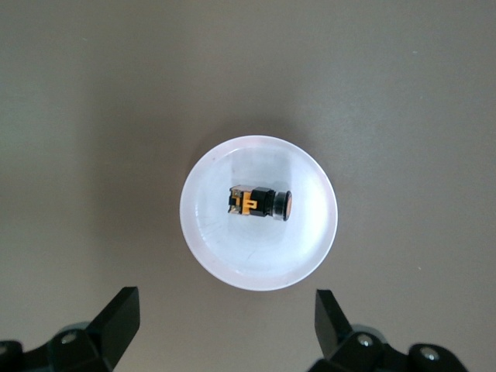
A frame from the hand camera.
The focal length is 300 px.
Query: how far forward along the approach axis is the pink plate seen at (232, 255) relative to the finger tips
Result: 210 millimetres
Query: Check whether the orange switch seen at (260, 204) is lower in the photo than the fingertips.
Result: no
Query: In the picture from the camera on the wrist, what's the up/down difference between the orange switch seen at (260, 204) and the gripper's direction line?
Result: up: 21 millimetres
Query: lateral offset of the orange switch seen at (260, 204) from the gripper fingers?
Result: right: 23 millimetres
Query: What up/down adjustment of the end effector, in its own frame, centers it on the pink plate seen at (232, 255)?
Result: down: 51 millimetres
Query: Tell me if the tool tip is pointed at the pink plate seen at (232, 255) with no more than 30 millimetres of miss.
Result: no
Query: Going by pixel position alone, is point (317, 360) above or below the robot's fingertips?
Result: below
